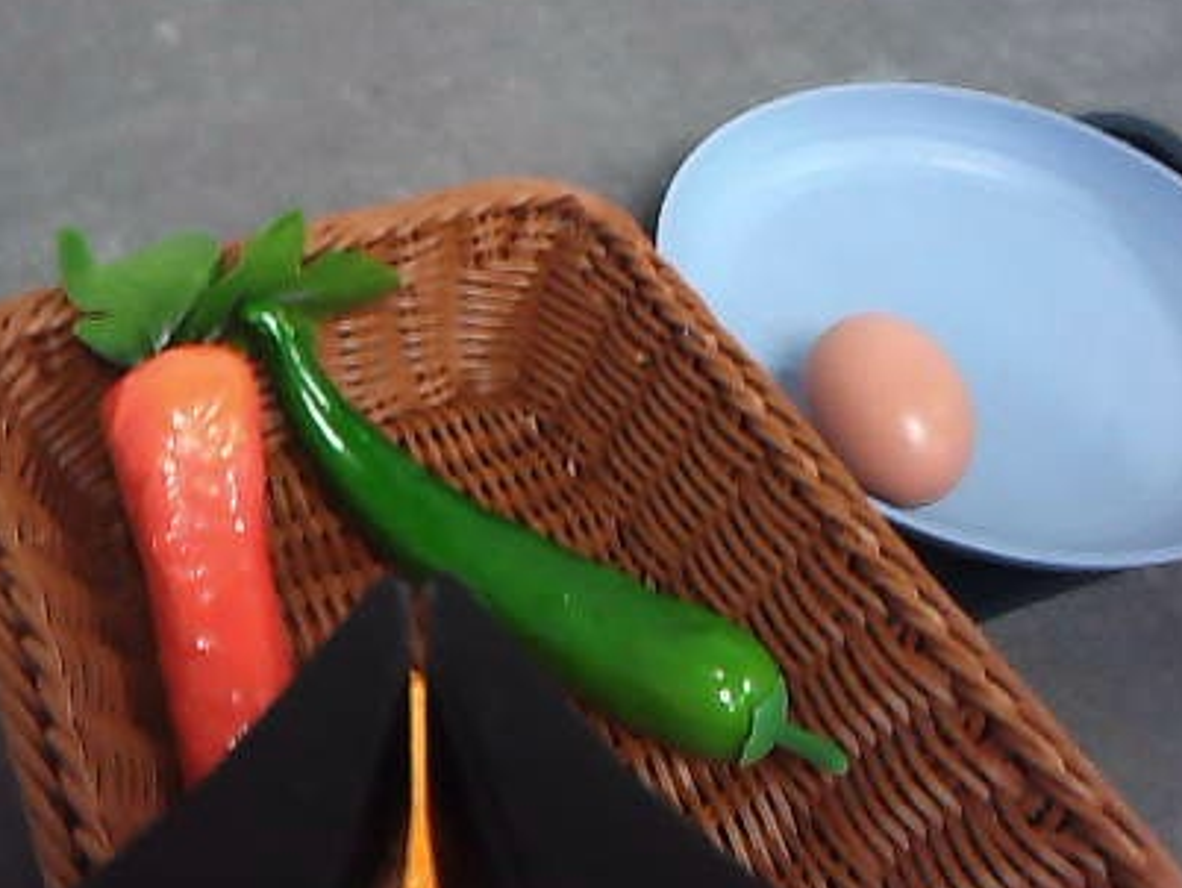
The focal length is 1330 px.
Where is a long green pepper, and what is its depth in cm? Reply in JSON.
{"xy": [663, 663], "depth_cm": 30.7}
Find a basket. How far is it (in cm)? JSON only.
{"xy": [536, 360], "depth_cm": 39.9}
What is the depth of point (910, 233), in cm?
48.4
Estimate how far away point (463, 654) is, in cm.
10.7
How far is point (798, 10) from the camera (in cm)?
59.1
